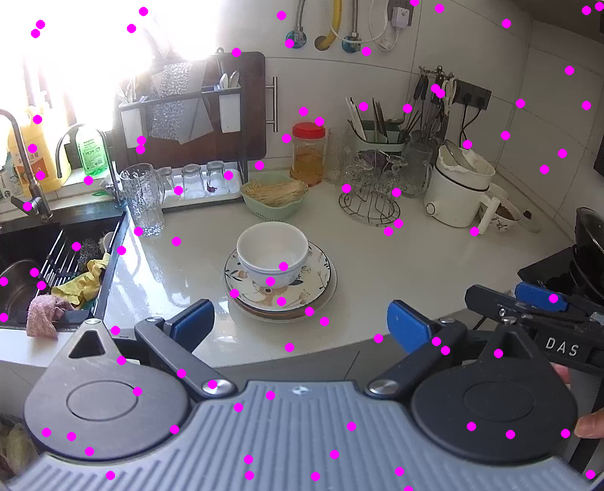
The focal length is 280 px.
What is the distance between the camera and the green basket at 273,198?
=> 63.8 centimeters
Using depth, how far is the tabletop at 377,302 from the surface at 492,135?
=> 101.1 centimeters
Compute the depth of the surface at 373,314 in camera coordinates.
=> 48.4 centimeters
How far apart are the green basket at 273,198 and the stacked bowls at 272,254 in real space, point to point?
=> 16.2 centimeters
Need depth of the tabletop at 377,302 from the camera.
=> 50.4 centimeters
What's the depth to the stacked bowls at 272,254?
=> 52.8 centimeters
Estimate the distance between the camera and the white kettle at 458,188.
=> 63.7 centimeters
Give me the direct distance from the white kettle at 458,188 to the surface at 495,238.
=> 21.3 centimeters
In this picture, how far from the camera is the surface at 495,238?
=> 68.5 centimeters
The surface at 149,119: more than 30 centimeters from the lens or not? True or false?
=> True
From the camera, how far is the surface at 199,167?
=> 68.0 centimeters
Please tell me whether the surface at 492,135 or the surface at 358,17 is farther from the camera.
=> The surface at 492,135
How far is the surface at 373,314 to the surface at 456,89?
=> 76.5 centimeters
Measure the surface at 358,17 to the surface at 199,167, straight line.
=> 59.8 centimeters
